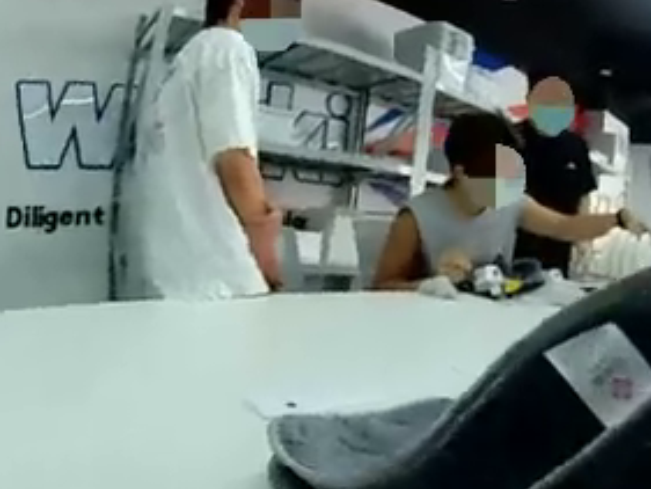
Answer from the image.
the surface at (517, 103) depth = 4.32 meters.
camera depth of the surface at (311, 133) = 3.07 meters.
camera proximity the surface at (404, 142) vs the surface at (86, 59) = The surface at (86, 59).
the surface at (228, 219) distance from viewpoint = 0.99 meters.
the surface at (503, 82) distance from viewpoint = 4.17 meters.
the surface at (15, 200) camera distance = 2.10 meters.
